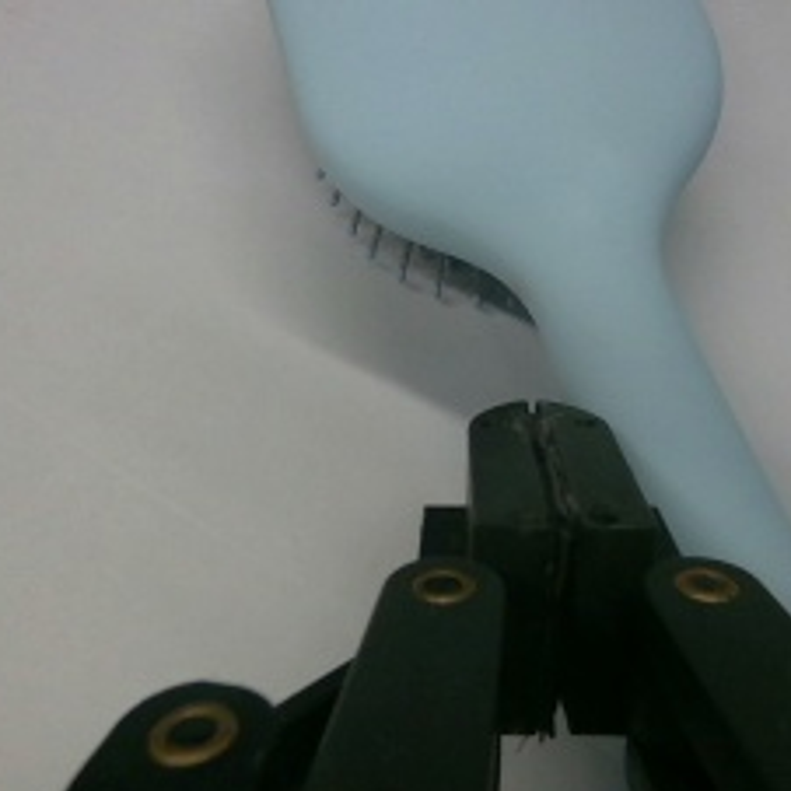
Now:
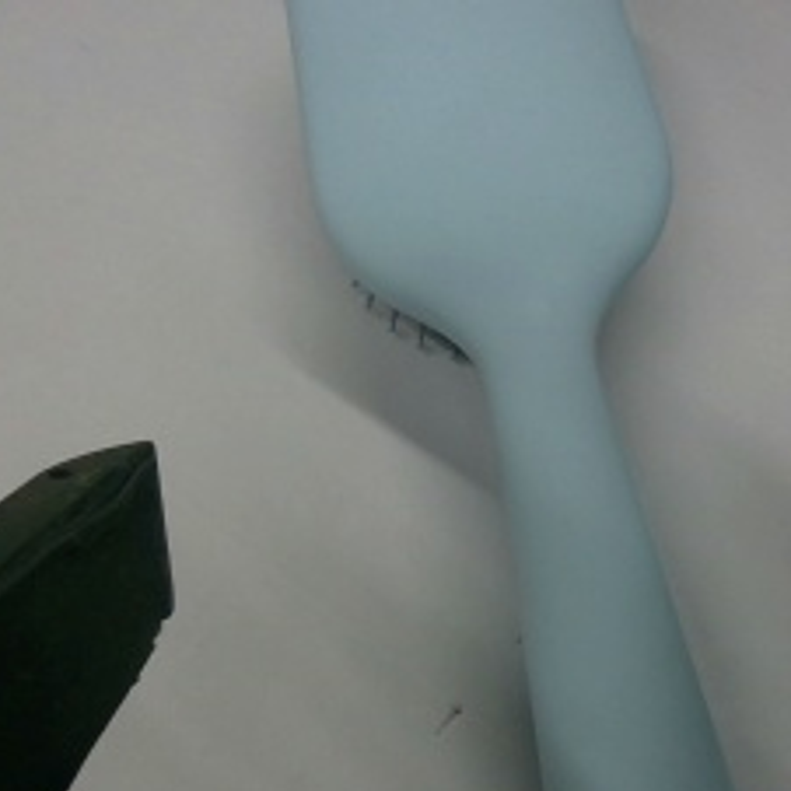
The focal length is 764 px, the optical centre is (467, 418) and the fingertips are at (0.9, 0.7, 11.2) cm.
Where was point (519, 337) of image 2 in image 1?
[570, 253]
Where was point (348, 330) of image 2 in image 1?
[348, 289]
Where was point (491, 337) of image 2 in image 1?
[536, 257]
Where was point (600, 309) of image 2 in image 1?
[660, 212]
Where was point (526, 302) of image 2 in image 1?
[573, 211]
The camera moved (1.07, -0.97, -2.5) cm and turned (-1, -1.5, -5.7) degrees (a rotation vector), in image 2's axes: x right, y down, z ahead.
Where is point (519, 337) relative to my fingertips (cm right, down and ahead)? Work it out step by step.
Match in image 1: (570, 253)
Lens distortion: small
Without the rotation = (570, 253) rotated by (1, 1.5, 5.7) degrees = (608, 250)
Parallax in x = 608 − 519 = 89 px
Pixels from centre = 608 − 467 = 141 px
Depth = (focal length × move right − pixels from centre × move ahead) / parallax = (764 × 1.07 − 141 × (-2.5)) / 89 = (817.48 − (-352.5)) / 89 = 1169.98 / 89 = 13.1 cm
Right of the camera = (x − centre x) × depth / focal length = (519 − 467) × 13.1 / 764 = 0.9 cm
Down from the camera = (y − centre y) × depth / focal length = (337 − 418) × 13.1 / 764 = -1.4 cm
Offset = (right, down, depth) − fingertips = (0.9, -1.4, 13.1) − (0.9, 0.7, 11.2) = (0.0, -2.1, 1.9) cm
Is that point where the fingertips would close? no
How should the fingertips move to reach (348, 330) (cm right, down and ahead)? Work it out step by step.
Match in image 1: (348, 289)
Lens distortion: small
Without the rotation = (348, 289) rotated by (1, 1.5, 5.7) degrees = (382, 266)
Parallax in y = 266 − 330 = -64 px
Pixels from centre = 266 − 418 = -152 px
Depth = (focal length × move down − pixels from centre × move ahead) / parallax = (764 × (-0.97) − (-152) × (-2.5)) / (-64) = (-741.08 − 380) / (-64) = -1121.08 / (-64) = 17.5 cm
Right of the camera = (x − centre x) × depth / focal length = (348 − 467) × 17.5 / 764 = -2.7 cm
Down from the camera = (y − centre y) × depth / focal length = (330 − 418) × 17.5 / 764 = -2.0 cm
Offset = (right, down, depth) − fingertips = (-2.7, -2.0, 17.5) − (0.9, 0.7, 11.2) = (-3.6, -2.7, 6.3) cm
Is that point where the fingertips would close? no
